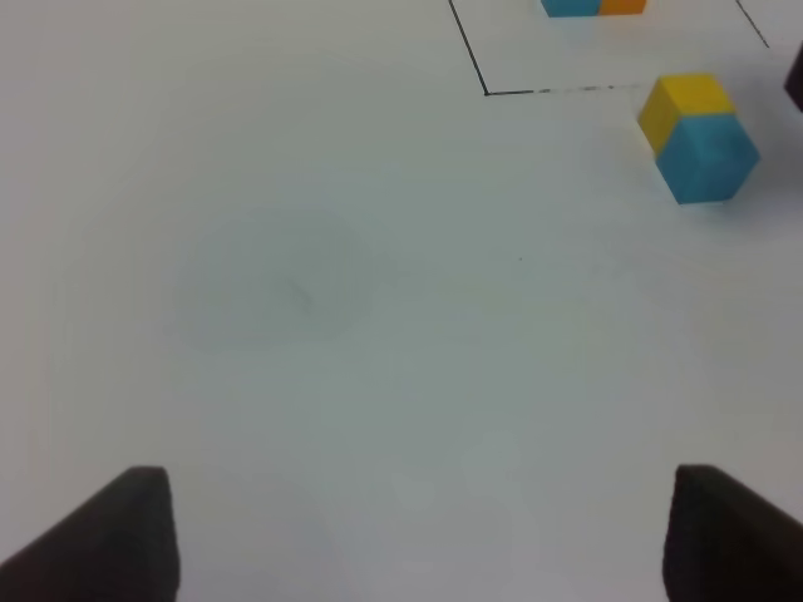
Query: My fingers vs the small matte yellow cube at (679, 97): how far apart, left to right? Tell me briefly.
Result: I'd say 0.171 meters to the right.
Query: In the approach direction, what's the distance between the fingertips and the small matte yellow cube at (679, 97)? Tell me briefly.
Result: 0.397 meters from the fingertips.
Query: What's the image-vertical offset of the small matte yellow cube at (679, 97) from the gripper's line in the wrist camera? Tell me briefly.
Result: You need 0.007 meters up.
